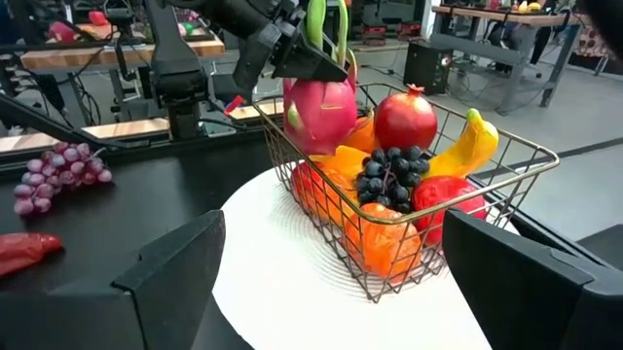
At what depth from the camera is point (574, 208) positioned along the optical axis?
171.9 cm

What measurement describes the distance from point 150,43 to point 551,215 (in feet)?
7.081

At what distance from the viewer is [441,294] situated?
12.04 inches

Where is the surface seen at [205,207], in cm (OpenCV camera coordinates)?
(-13.9, 4.8, 42.4)

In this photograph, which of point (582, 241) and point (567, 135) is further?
point (567, 135)

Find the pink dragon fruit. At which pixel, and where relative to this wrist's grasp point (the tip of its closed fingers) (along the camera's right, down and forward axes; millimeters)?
(319, 111), offset (0, -81, 218)

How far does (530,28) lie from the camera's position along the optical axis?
2512mm

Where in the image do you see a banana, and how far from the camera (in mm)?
(470, 146), 326 mm

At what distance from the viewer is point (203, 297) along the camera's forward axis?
9.0 cm

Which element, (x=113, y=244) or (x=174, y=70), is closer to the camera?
(x=113, y=244)

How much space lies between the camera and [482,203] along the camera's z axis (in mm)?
321

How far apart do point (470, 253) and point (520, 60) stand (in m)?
3.189

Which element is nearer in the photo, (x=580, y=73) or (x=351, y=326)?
(x=351, y=326)

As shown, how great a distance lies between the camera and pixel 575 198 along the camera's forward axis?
1788mm

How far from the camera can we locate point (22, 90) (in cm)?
132.1

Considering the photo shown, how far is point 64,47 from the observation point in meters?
1.326

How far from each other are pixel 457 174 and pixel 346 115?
14.4 centimetres

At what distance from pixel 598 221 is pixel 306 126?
6.584 feet

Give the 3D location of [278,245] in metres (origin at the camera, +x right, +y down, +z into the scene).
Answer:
(-0.035, 0.084, 0.361)
